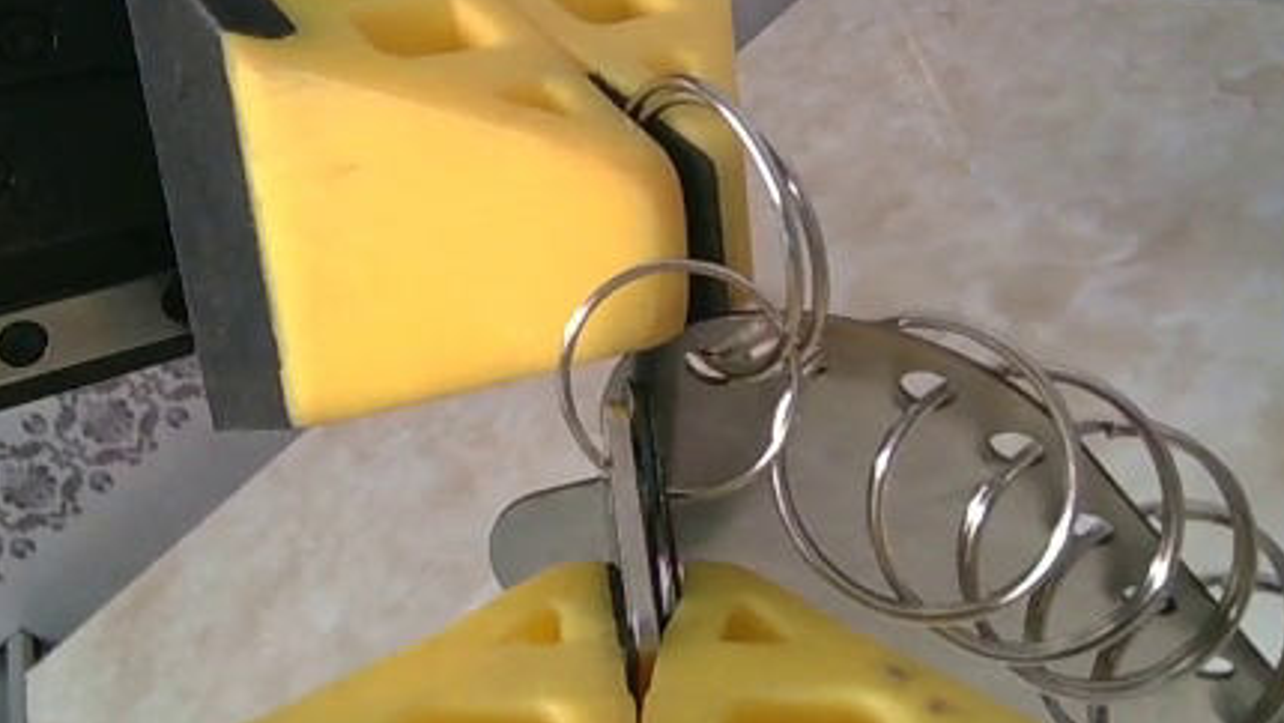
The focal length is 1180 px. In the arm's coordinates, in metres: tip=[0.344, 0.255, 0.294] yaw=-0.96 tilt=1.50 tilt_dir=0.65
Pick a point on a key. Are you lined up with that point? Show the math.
Key: pixel (634, 494)
Going straight down, the gripper lands at: (644, 635)
Gap right in the picture ≈ 0.007 m
Gap up in the picture ≈ 0.001 m
Picture right, in the arm's axes = (cos(yaw), sin(yaw)) = (cos(-0.96), sin(-0.96)) = (0.574, -0.819)
Picture up, in the arm's axes = (-sin(yaw), cos(yaw)) = (0.819, 0.574)
Move = gap right × picture right + gap up × picture up = 0.007 × (0.574, -0.819) + 0.001 × (0.819, 0.574) = (0.005, -0.005) m
Goal = tip + move = (0.344, 0.255) + (0.005, -0.005) = (0.349, 0.250) m
Length of the move = √(0.005² + (-0.005)²) = 0.007 m
Lined up (within 0.02 m)? 0.007 < 0.02, so yes
